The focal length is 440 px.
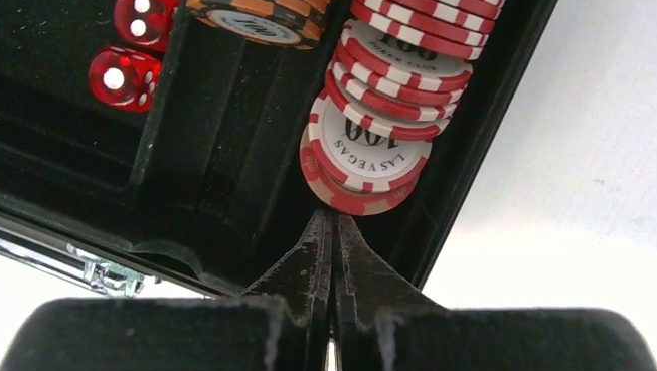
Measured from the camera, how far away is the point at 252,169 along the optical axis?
0.502 ft

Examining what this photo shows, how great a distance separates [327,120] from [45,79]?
0.11 meters

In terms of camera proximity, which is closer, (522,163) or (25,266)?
(522,163)

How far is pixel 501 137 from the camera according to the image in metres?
0.16

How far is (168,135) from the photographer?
143 millimetres

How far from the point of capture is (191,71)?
0.458 feet

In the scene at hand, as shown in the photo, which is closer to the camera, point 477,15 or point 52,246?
point 477,15

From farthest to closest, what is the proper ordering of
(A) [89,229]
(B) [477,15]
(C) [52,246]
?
(C) [52,246] > (A) [89,229] > (B) [477,15]

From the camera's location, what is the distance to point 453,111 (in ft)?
0.40

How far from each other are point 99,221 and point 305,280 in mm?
82

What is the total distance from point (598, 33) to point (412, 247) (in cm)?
10.0

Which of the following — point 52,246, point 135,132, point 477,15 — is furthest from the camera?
point 52,246

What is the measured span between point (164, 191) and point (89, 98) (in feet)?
0.15

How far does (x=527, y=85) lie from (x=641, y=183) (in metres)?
0.06

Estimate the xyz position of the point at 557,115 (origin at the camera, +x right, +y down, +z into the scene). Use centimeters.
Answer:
(8.4, -2.6, 15.5)

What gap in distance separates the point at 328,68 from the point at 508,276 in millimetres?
111

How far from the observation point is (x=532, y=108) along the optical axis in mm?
155

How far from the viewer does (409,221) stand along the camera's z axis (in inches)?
5.63

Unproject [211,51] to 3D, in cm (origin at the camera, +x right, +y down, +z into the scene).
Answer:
(-3.8, -4.4, 14.1)

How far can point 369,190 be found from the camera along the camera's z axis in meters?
0.13

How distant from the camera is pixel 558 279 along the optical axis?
0.560ft

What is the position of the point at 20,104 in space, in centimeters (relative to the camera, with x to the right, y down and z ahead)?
(-11.3, -3.0, 15.9)
